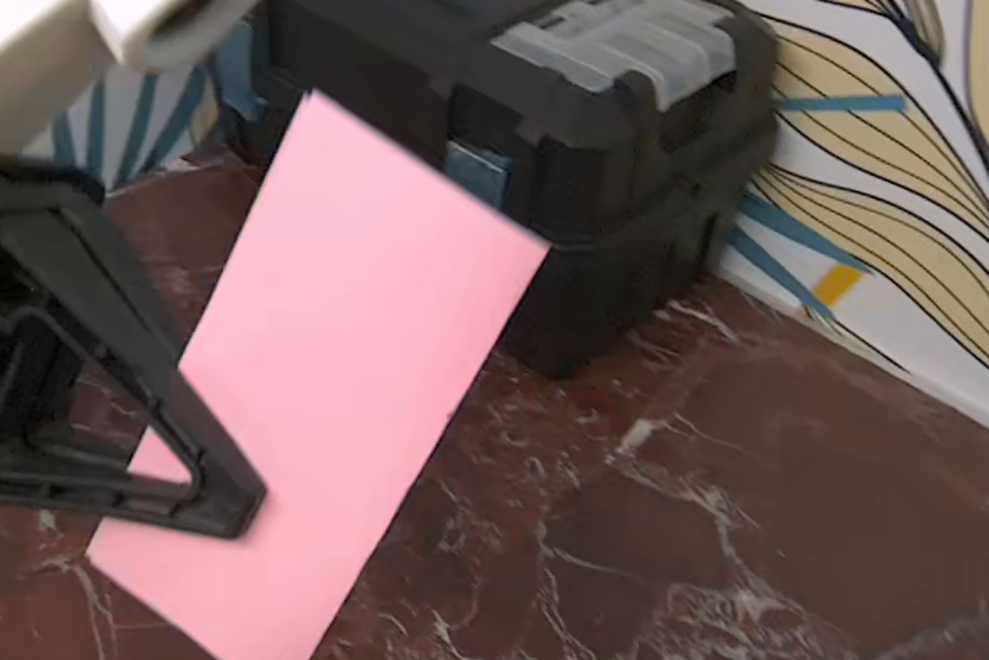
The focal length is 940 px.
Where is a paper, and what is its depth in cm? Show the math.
Pixel: (378, 274)
Endpoints: (169, 621), (430, 167)
Size in pixels = sqrt((430 - 169)^2 + (621 - 167)^2) = 524 px
Real size ≈ 11.9 cm
Distance = focal length * real size / size in pixels = 940 * 11.9 / 524 = 21.3 cm
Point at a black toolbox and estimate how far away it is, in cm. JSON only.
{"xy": [564, 76], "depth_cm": 52.1}
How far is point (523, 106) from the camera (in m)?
0.52
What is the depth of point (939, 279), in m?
0.60
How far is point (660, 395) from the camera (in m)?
0.61
